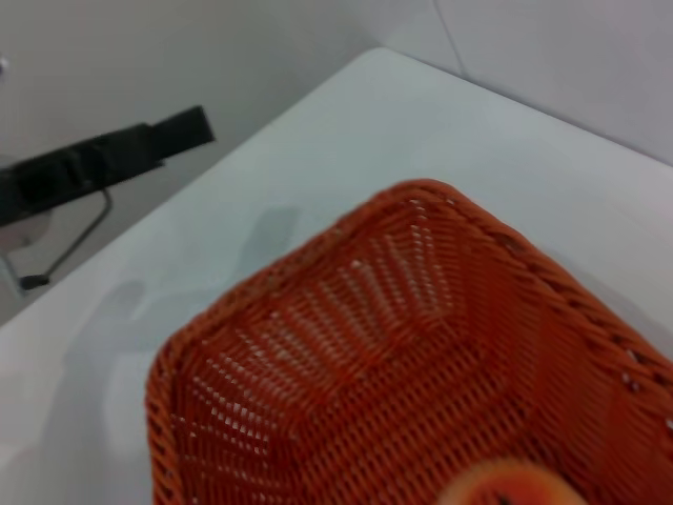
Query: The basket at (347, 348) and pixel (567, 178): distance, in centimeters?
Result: The basket at (347, 348) and pixel (567, 178) are 24.4 cm apart.
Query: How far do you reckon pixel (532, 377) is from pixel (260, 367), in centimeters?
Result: Measured point to point, pixel (532, 377) and pixel (260, 367) are 19.7 cm apart.
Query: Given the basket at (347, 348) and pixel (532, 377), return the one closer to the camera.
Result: Between the basket at (347, 348) and pixel (532, 377), the one closer to the camera is pixel (532, 377).
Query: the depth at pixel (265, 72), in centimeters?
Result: The distance between the lens and pixel (265, 72) is 84.8 cm.
